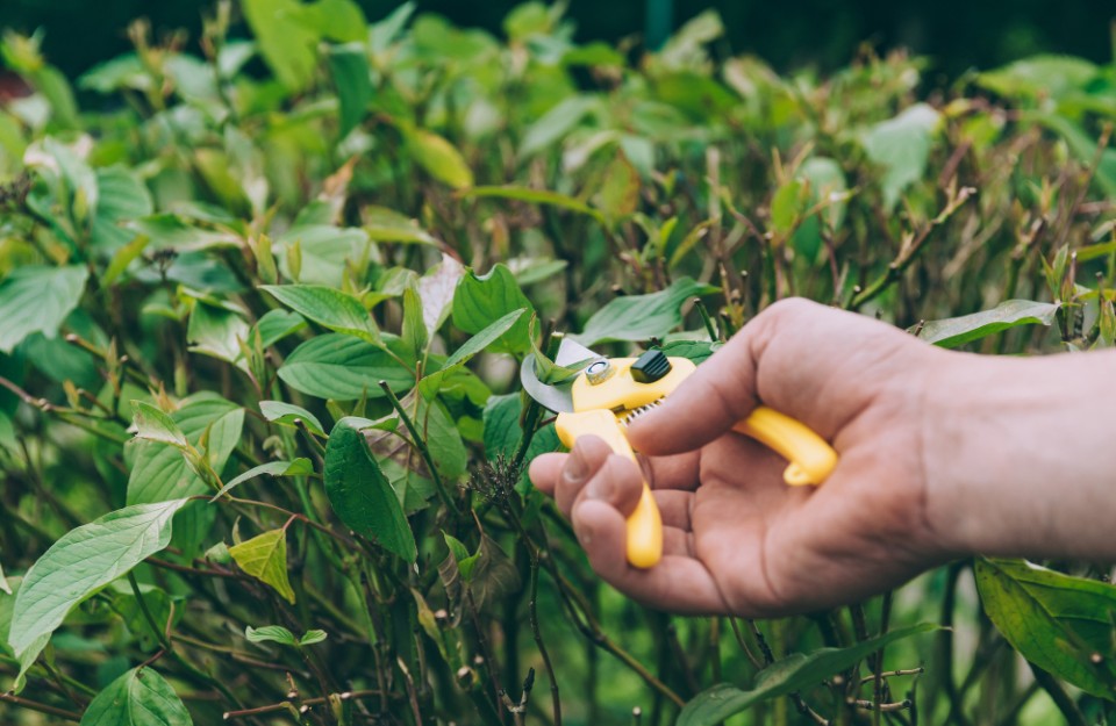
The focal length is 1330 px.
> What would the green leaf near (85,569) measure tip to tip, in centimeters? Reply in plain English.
The maximum extent of the green leaf near (85,569) is roughly 9.7 centimetres.
